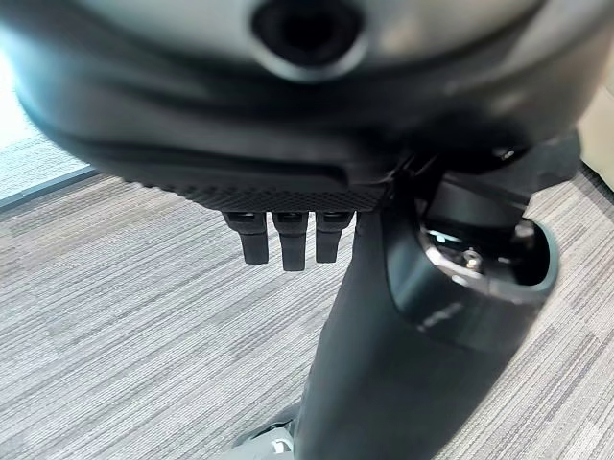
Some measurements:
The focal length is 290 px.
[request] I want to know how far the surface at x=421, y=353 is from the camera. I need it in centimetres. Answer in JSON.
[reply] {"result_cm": 7.0}
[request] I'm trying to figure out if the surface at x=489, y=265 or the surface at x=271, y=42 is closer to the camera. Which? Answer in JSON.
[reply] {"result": "surface at x=271, y=42"}
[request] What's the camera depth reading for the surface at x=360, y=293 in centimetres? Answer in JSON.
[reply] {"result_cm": 8.2}
